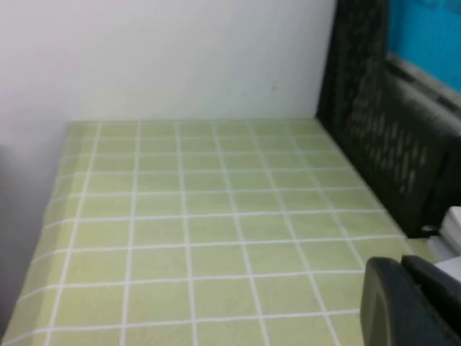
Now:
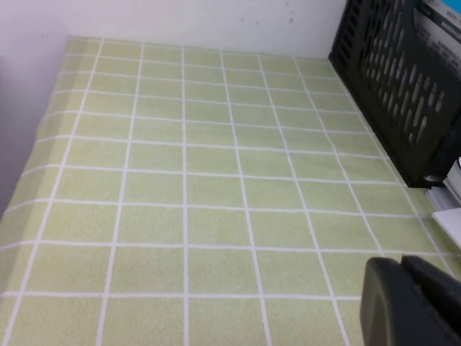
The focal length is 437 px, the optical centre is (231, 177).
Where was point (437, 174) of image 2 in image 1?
[432, 223]
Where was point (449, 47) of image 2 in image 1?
[425, 104]
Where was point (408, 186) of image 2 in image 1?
[408, 237]
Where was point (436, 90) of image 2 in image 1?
[418, 144]
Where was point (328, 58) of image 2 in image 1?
[314, 117]
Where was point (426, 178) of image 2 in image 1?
[422, 228]
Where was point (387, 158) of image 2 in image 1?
[385, 210]
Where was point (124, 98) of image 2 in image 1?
[125, 176]
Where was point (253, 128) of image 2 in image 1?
[250, 193]
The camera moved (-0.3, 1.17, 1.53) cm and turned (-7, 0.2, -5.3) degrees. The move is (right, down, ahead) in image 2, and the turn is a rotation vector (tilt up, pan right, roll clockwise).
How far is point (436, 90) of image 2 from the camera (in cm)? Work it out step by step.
In image 1: (418, 144)
Lens distortion: small
Corrected for the turn = (418, 144) rotated by (7, -0.2, 5.3) degrees = (424, 107)
Parallax in y = 107 − 90 = 17 px
Pixels from centre = 107 − 177 = -70 px
Depth = (focal length × move down − pixels from centre × move ahead) ÷ parallax = (437 × 1.17 − (-70) × 1.53) ÷ 17 = (511.29 − (-107.1)) ÷ 17 = 618.39 ÷ 17 = 36.4 cm
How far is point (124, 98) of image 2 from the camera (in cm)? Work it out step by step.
In image 1: (125, 176)
Lens distortion: small
Corrected for the turn = (125, 176) rotated by (7, -0.2, 5.3) degrees = (125, 112)
Parallax in y = 112 − 98 = 14 px
Pixels from centre = 112 − 177 = -65 px
Depth = (focal length × move down − pixels from centre × move ahead) ÷ parallax = (437 × 1.17 − (-65) × 1.53) ÷ 14 = (511.29 − (-99.45)) ÷ 14 = 610.74 ÷ 14 = 43.6 cm
